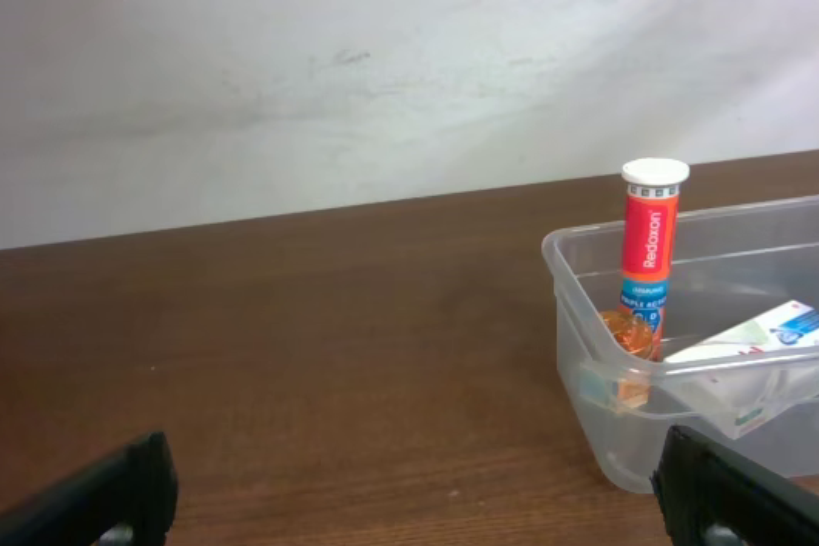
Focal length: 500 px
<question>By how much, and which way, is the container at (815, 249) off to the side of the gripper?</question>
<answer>Should be 0.262 m to the right.</answer>
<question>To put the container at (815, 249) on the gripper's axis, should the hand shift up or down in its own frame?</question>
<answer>The gripper should go down.</answer>
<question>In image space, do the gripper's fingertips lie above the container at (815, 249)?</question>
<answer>No.</answer>
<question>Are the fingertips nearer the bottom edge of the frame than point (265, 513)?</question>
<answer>No.</answer>
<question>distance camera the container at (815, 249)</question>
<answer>I'd say 0.329 m.</answer>
